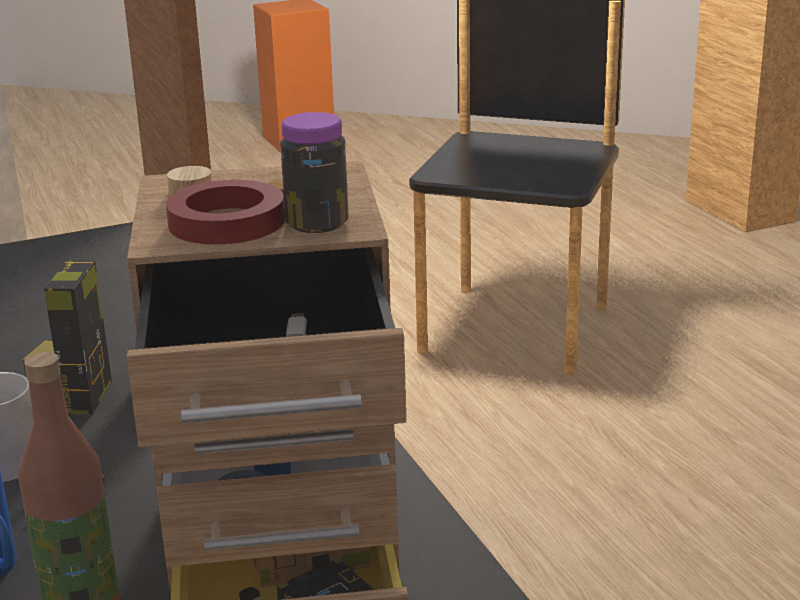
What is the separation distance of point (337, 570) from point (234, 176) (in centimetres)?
43.0

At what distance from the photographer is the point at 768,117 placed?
3.712 metres

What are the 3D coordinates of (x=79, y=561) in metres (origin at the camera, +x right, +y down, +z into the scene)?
(-0.307, 0.250, 1.209)

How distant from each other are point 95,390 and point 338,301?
0.552 metres

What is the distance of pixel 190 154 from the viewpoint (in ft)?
8.064

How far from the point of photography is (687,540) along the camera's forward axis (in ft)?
8.011

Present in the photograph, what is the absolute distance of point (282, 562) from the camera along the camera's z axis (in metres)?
1.304

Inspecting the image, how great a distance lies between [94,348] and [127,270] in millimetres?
446

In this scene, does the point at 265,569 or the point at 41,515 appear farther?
the point at 265,569

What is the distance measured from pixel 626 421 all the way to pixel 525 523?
467 millimetres

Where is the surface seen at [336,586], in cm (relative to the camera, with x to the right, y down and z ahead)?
(-6.4, 28.7, 126.5)

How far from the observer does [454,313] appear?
338.7cm

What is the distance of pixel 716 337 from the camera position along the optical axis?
126.72 inches

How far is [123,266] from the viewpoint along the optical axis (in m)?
2.114

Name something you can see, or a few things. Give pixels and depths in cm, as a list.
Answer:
- USB stick [296,325]: 120.7 cm
- jar [314,172]: 117.0 cm

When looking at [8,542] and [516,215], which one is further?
[516,215]

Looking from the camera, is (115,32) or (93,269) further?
(115,32)

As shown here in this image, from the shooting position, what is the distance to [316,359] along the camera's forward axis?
1022 mm
